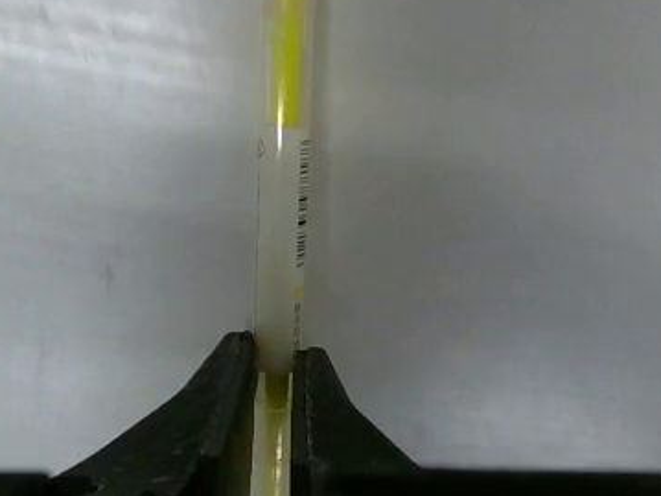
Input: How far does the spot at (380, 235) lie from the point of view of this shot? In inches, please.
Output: 6.0 in
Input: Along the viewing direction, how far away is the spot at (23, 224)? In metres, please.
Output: 0.148 m
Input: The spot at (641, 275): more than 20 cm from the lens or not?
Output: Nope
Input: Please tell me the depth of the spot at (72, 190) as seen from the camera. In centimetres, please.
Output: 14.7 cm
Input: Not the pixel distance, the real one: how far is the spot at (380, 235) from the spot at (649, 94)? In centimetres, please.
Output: 6.1 cm
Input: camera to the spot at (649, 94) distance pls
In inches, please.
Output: 5.9 in
